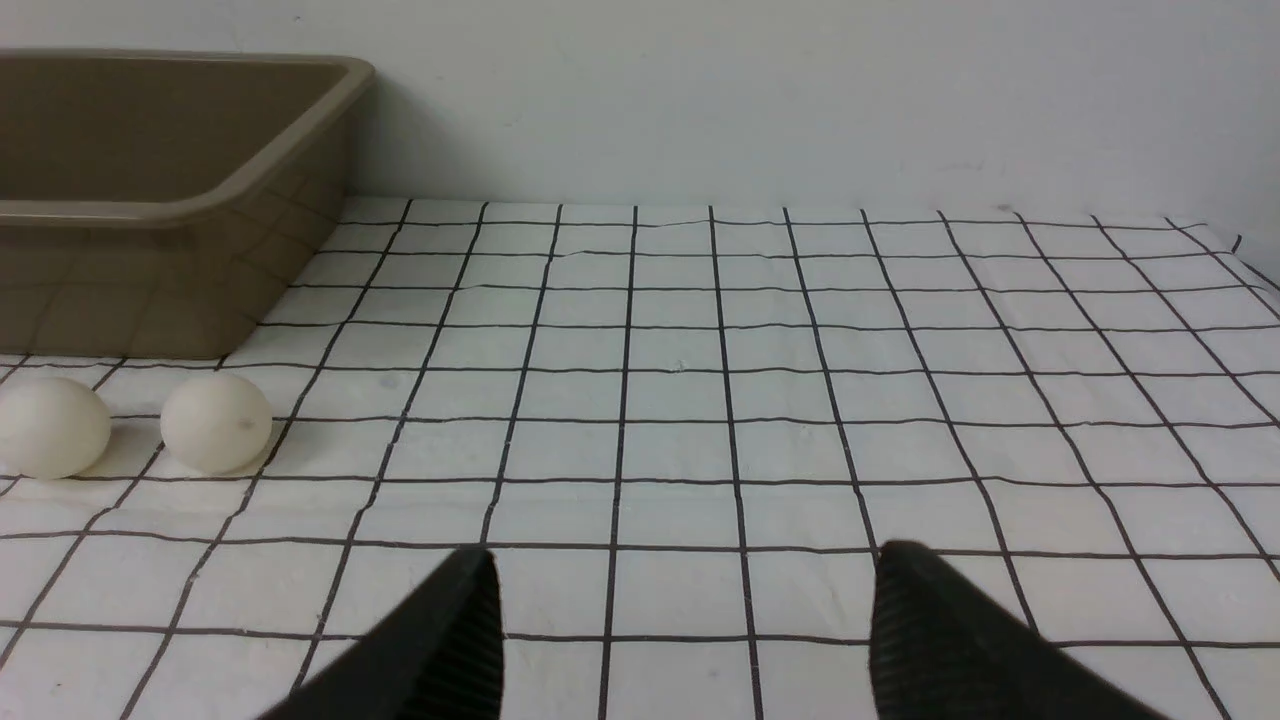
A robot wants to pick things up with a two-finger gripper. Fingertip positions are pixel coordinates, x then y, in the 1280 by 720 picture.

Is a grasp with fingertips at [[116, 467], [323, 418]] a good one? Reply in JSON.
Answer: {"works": true}

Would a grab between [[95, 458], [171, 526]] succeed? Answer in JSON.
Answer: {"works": false, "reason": "misses"}

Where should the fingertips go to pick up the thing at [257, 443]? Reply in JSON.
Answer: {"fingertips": [[125, 448], [320, 428]]}

